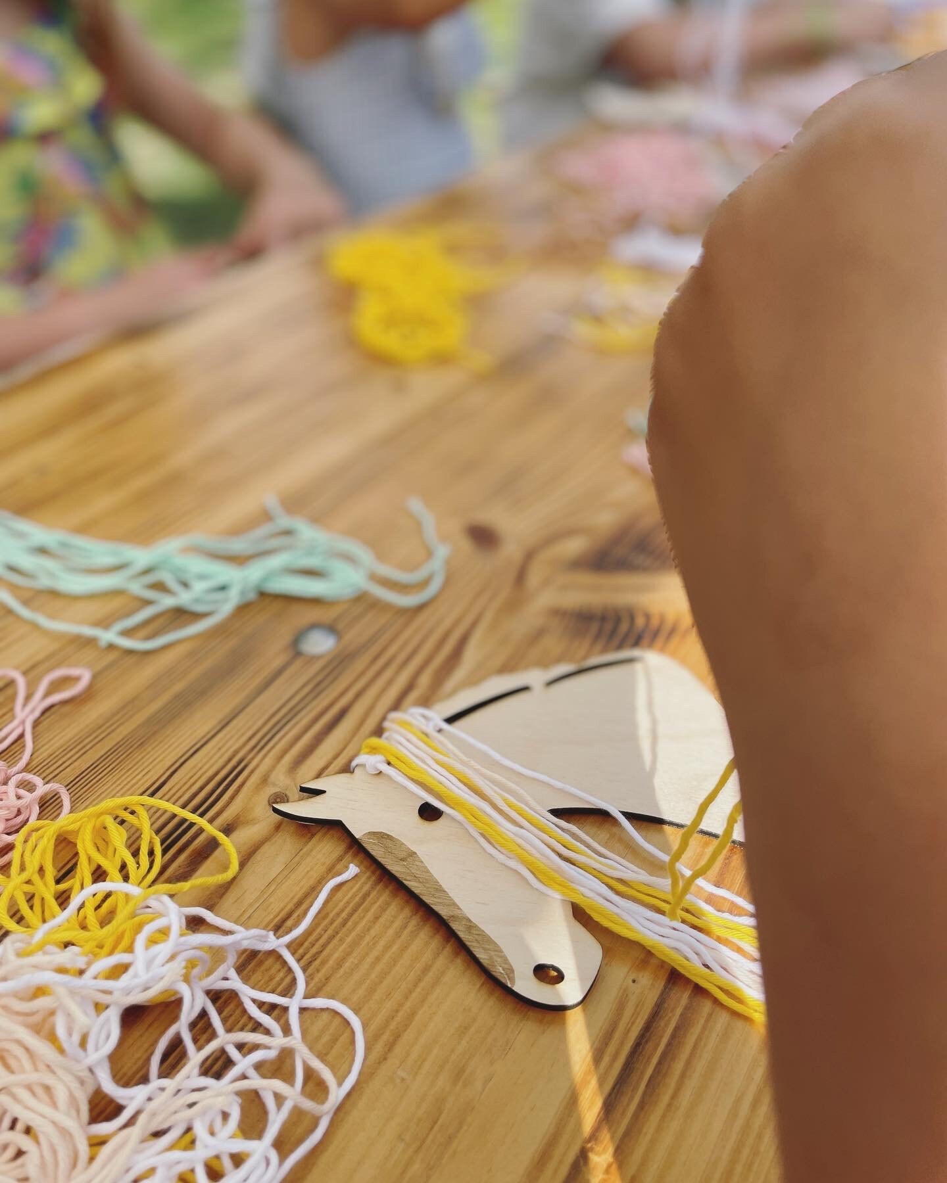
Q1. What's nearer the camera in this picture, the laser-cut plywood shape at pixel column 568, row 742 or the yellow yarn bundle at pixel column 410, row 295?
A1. The laser-cut plywood shape

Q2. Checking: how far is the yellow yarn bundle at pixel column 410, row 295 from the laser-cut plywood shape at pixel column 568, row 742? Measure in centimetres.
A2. 39.5 cm

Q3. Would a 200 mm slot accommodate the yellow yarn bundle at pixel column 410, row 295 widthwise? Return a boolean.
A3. True

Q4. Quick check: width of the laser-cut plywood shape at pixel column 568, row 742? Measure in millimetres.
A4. 147 mm

